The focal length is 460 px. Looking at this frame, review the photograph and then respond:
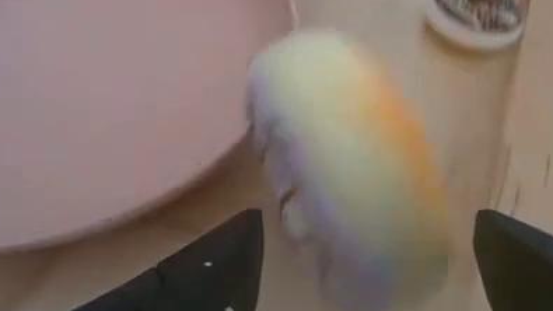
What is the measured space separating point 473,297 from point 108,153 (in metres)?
0.144

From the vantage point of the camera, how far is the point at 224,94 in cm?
19.5

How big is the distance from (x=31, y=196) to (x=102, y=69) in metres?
0.064

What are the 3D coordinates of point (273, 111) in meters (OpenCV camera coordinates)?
(0.000, -0.011, 0.111)

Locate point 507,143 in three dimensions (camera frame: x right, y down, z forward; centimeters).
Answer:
(10.0, -0.5, 18.7)

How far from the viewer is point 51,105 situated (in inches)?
7.75

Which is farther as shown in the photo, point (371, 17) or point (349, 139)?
point (371, 17)

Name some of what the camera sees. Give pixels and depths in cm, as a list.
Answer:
- plate [42, 65]: 21.1 cm
- blurred yellow-orange donut [350, 184]: 9.8 cm

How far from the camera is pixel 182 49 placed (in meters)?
0.214

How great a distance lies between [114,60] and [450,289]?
0.168 meters

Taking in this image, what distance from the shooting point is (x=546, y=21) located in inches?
9.24

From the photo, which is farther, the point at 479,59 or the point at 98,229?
the point at 479,59

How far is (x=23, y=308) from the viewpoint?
0.153 meters

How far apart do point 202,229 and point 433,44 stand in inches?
5.72

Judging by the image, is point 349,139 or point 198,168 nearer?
point 349,139

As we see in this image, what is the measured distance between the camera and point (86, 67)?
0.209m

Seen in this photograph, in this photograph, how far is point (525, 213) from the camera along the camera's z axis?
16.8 centimetres

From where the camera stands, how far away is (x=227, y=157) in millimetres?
185
